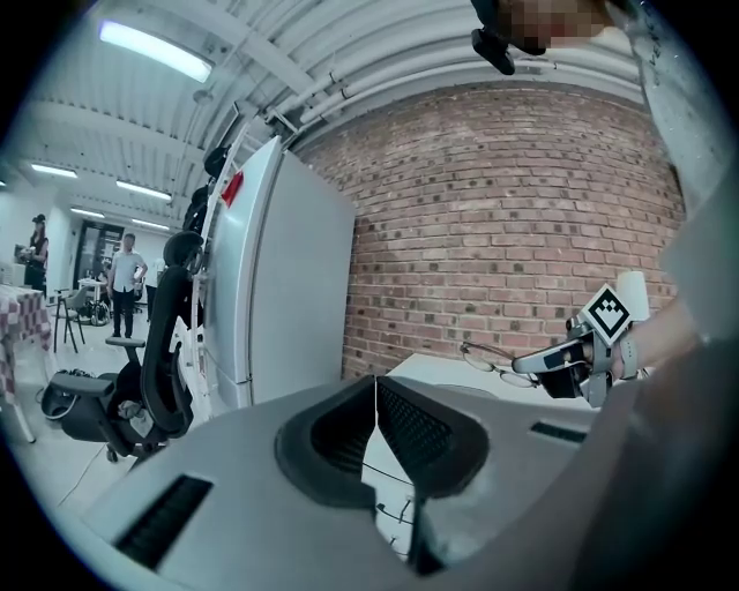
**What's the z-distance of the spot at pixel (x=441, y=350) from the camera?
a: 3.301m
b: 1.529m
c: 0.708m**
c: 0.708m

**Which is more close to camera, the spot at pixel (x=245, y=286) or the spot at pixel (x=443, y=141)?
a: the spot at pixel (x=443, y=141)
b: the spot at pixel (x=245, y=286)**
b: the spot at pixel (x=245, y=286)

**Find the depth of the spot at pixel (x=230, y=182).
a: 0.531m
b: 0.969m
c: 0.291m
d: 0.159m**
a: 0.531m

**Range to the spot at pixel (x=234, y=328)?
a: 0.418m
b: 0.760m**
a: 0.418m

